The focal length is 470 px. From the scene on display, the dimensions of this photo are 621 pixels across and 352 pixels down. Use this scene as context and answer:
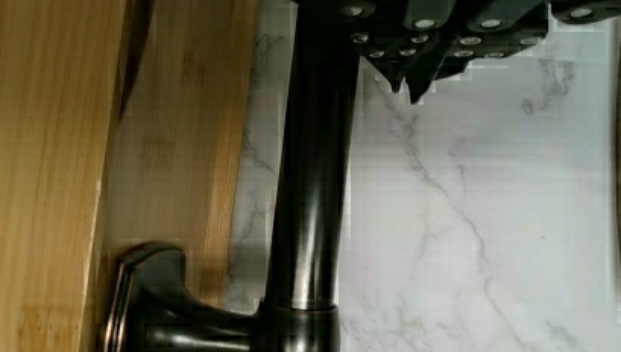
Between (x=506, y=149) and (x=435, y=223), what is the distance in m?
0.05

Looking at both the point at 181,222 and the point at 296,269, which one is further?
the point at 181,222

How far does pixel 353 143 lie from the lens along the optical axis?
225mm

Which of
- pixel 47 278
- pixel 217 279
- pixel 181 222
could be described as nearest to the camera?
pixel 47 278

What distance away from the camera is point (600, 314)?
0.695 feet

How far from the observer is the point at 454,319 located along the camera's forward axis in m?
0.22

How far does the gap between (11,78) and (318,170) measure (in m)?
0.07

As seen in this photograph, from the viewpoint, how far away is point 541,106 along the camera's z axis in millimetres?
220

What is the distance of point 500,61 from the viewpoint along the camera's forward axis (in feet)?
0.73

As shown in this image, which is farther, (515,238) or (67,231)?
(515,238)

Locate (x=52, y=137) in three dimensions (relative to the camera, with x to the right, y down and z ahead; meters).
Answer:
(-0.057, -0.009, 0.104)

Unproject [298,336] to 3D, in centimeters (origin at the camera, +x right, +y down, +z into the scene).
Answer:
(-0.3, 4.0, 11.9)

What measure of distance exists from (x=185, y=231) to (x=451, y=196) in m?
0.12

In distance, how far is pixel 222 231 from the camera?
8.38 inches

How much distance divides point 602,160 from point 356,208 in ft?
0.38

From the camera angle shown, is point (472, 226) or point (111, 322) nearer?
point (111, 322)

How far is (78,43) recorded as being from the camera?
0.10m

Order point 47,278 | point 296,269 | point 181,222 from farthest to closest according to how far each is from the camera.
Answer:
point 181,222, point 296,269, point 47,278

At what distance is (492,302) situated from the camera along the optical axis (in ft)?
0.71

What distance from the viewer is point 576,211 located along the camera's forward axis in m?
0.21

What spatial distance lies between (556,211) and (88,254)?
0.648 feet

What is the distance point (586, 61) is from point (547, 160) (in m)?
0.05

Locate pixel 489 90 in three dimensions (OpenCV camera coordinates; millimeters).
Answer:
(85, -41, 222)
